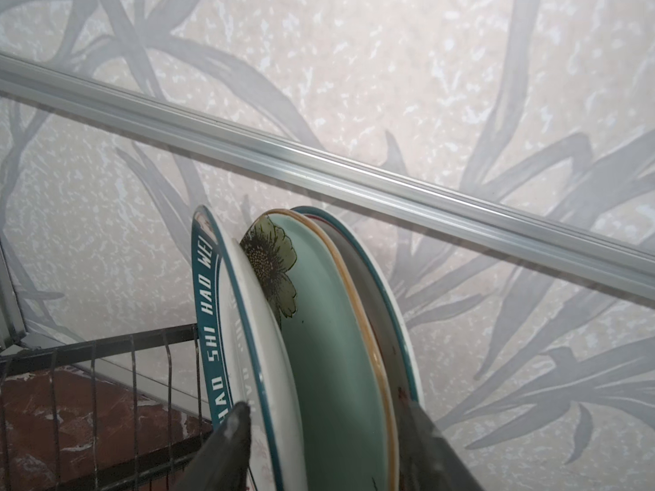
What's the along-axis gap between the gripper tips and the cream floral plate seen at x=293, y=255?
8.8 centimetres
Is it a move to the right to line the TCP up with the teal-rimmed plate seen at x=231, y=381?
No
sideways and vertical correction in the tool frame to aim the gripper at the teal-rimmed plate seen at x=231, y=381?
7.5 centimetres to the left / 11.1 centimetres down
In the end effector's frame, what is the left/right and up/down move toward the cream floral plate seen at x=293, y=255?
1.8 centimetres to the left / 0.5 centimetres up
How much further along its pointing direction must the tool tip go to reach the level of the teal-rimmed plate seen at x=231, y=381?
10.5 centimetres
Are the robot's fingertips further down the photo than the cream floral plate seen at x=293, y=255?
Yes
